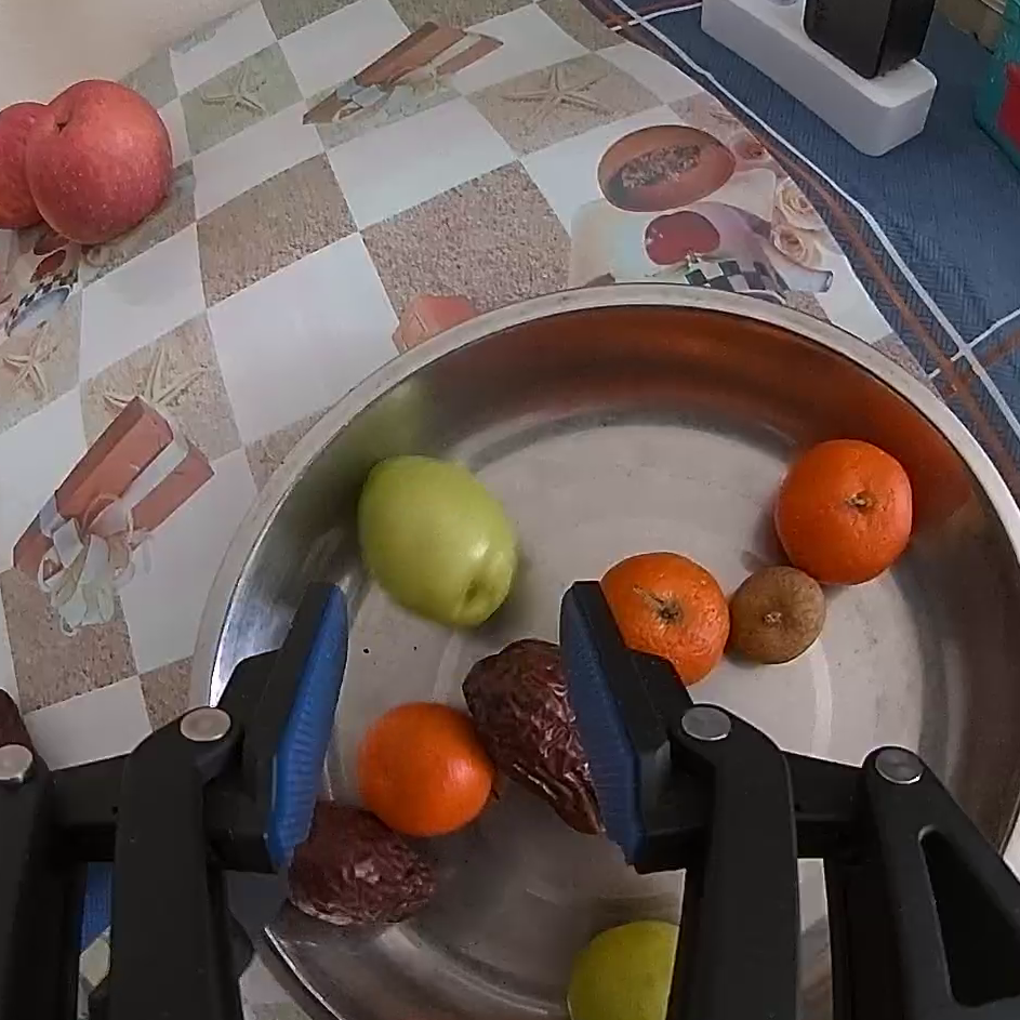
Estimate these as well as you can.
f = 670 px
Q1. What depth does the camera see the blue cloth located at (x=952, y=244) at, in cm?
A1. Depth: 18.6 centimeters.

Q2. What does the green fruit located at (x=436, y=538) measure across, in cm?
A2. It measures about 4.5 centimeters.

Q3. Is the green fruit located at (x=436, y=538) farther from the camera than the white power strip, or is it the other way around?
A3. The white power strip is the more distant one.

